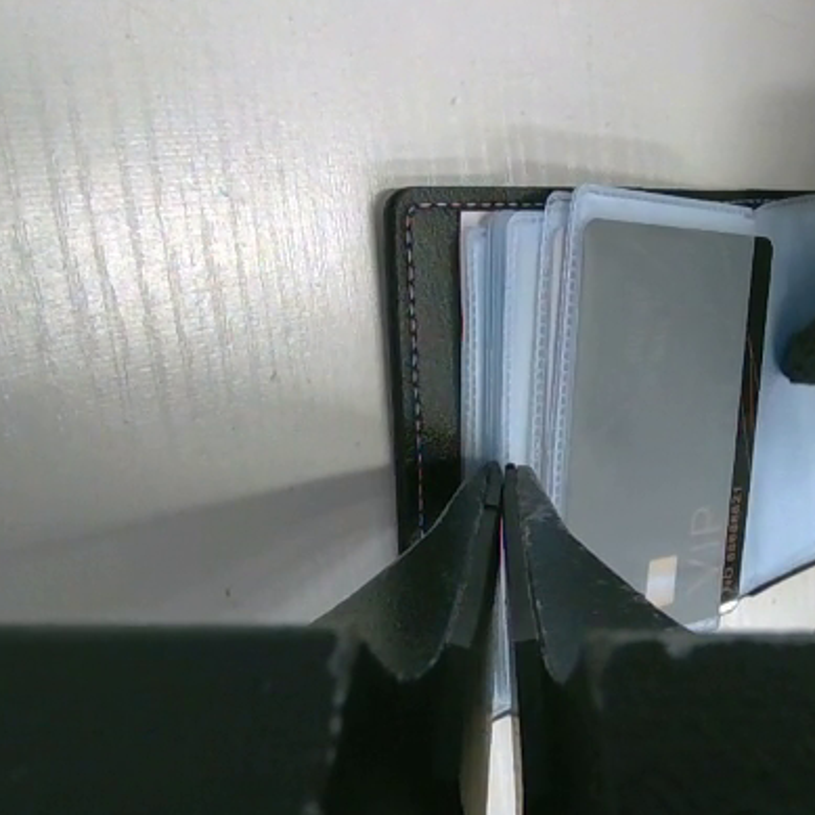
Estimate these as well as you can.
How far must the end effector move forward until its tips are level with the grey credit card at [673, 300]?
About 3 centimeters.
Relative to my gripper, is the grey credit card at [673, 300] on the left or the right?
Right.
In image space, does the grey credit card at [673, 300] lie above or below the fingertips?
Above.
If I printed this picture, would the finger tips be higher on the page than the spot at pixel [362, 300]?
No.
